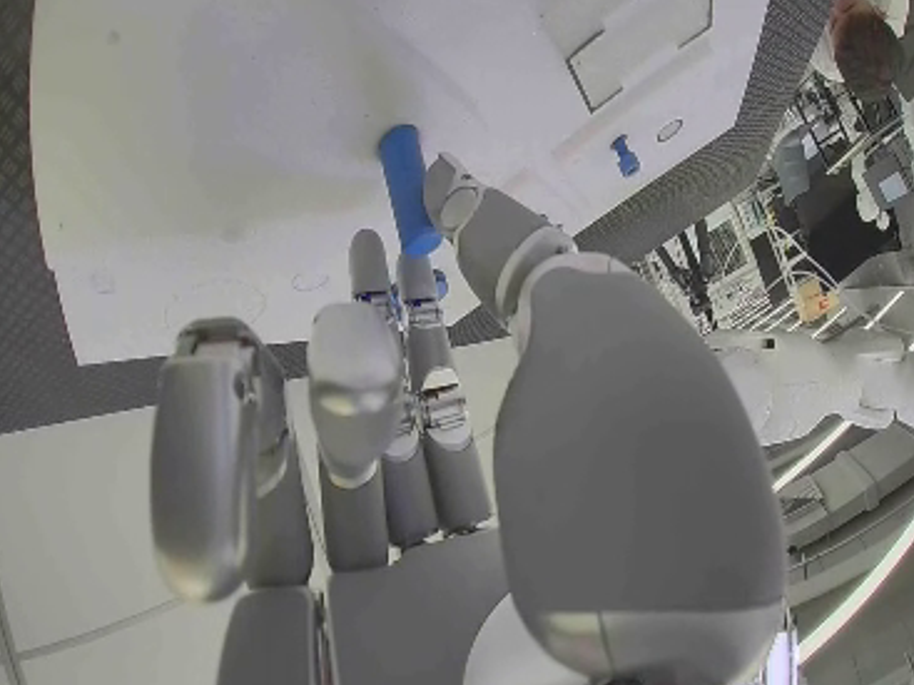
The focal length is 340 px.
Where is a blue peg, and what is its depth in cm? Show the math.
Position in the image: (407, 188)
Edge pixels: (395, 128), (421, 255)
Span in the image = sqrt((421 - 395)**2 + (255 - 128)**2) = 130 px
Physical span ~ 4.2 cm
Depth = focal length * physical span / span in the image = 340 * 4.2 / 130 = 11.0 cm
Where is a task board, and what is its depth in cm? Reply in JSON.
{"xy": [237, 63], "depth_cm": 6.7}
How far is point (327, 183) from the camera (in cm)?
12.7
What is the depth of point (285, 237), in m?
0.14
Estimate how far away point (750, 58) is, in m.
0.17
